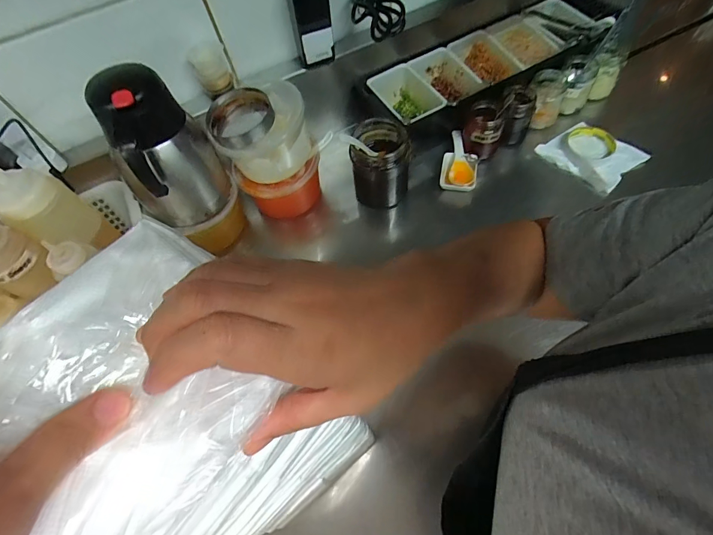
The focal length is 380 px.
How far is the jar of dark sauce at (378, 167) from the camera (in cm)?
63.6
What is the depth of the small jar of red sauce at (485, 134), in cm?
66.9
